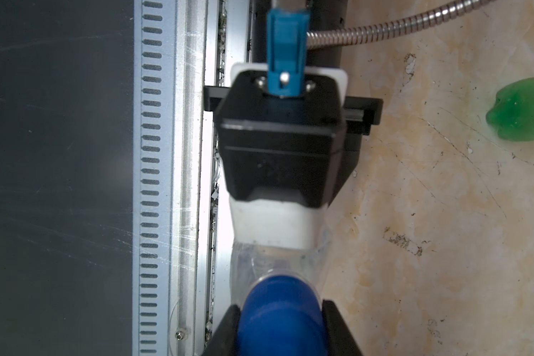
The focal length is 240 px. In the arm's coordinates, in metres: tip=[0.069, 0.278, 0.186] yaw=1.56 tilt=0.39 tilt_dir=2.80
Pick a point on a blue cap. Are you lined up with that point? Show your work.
Blue cap: pixel (281, 339)
Spot straight below the gripper: (283, 320)
Error right in the image ≈ -0.003 m
Error up in the image ≈ 0.007 m (measured parallel to the ground, though from here the point appears below the landing spot)
Image right, in the arm's axes = (cos(yaw), sin(yaw)) = (cos(1.56), sin(1.56)) = (0.011, 1.000)
Image up, in the arm's axes = (-sin(yaw), cos(yaw)) = (-1.000, 0.011)
Move = error right × image right + error up × image up = -0.003 × (0.011, 1.000) + 0.007 × (-1.000, 0.011) = (-0.007, -0.003) m
Target = tip + move = (0.069, 0.278) + (-0.007, -0.003) = (0.062, 0.275) m
Distance to move = √((-0.007)² + (-0.003)²) = 0.008 m
Lined up (within 0.02 m)? 0.008 < 0.02, so yes
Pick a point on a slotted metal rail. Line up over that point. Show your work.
Slotted metal rail: pixel (152, 195)
Spot straight below the gripper: (283, 320)
Error right in the image ≈ -0.118 m
Error up in the image ≈ 0.022 m
Image right, in the arm's axes = (cos(yaw), sin(yaw)) = (cos(1.56), sin(1.56)) = (0.011, 1.000)
Image up, in the arm's axes = (-sin(yaw), cos(yaw)) = (-1.000, 0.011)
Move = error right × image right + error up × image up = -0.118 × (0.011, 1.000) + 0.022 × (-1.000, 0.011) = (-0.023, -0.118) m
Target = tip + move = (0.069, 0.278) + (-0.023, -0.118) = (0.046, 0.160) m
Distance to move = √((-0.023)² + (-0.118)²) = 0.120 m
Lined up already (within 0.02 m)? 0.120 ≥ 0.02, so no
